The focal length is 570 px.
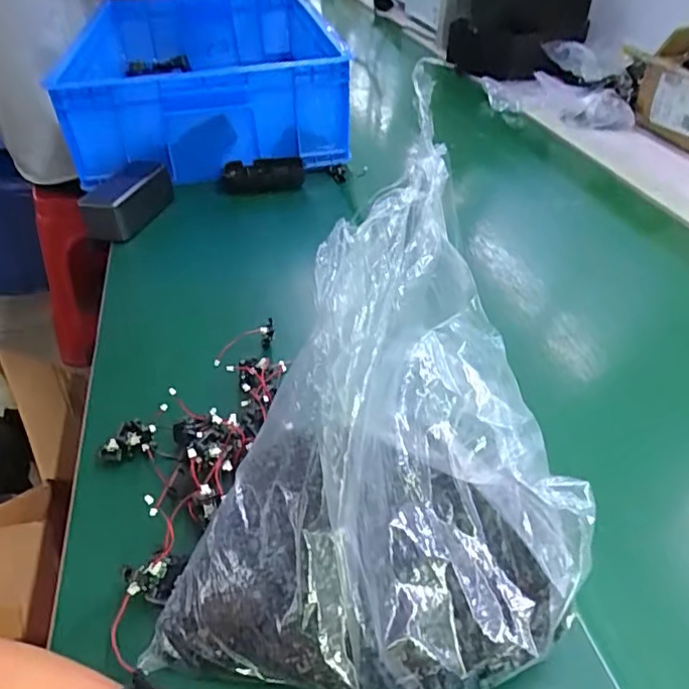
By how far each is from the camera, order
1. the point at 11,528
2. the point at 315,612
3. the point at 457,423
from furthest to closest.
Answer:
the point at 11,528 → the point at 457,423 → the point at 315,612

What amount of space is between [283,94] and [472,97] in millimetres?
578

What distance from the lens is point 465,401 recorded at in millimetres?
335

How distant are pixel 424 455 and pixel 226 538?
0.391 feet

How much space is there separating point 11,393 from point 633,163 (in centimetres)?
116.2

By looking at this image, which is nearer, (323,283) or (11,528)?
(323,283)

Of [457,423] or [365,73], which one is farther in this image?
[365,73]

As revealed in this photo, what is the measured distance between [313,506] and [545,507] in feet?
0.387

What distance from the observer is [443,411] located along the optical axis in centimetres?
33.3

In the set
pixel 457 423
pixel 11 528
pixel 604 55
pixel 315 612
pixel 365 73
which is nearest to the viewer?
pixel 315 612

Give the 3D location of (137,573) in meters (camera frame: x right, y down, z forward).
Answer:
(-0.118, 0.131, 0.317)

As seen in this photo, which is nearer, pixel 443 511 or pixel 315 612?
pixel 315 612

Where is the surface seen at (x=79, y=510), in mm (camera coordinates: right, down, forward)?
(-181, 113, 379)

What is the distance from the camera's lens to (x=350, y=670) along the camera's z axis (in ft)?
0.865

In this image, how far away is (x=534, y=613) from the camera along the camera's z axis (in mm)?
275

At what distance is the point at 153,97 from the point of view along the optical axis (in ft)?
2.315

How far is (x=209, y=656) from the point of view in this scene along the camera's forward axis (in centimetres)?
29.2

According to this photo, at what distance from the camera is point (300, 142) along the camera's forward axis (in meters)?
0.820

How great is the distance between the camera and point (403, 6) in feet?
6.138

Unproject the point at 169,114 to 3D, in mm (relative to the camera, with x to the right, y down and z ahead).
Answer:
(-225, -295, 739)

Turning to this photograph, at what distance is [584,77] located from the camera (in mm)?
1197

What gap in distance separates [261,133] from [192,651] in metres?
0.677

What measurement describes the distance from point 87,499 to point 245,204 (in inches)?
20.67
